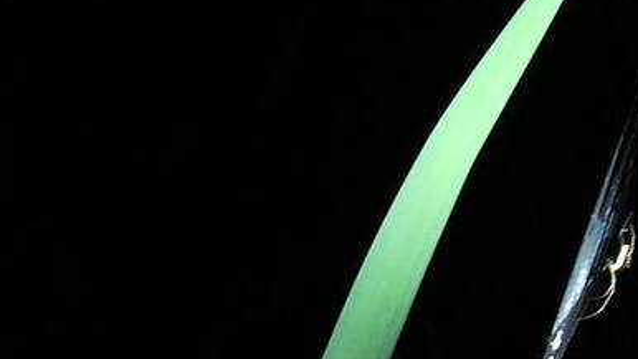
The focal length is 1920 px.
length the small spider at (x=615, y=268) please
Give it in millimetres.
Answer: 22 mm
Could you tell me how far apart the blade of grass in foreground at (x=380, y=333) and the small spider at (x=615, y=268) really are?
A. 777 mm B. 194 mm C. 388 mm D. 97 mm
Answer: D. 97 mm
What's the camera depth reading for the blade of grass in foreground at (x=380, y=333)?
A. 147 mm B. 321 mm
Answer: B. 321 mm
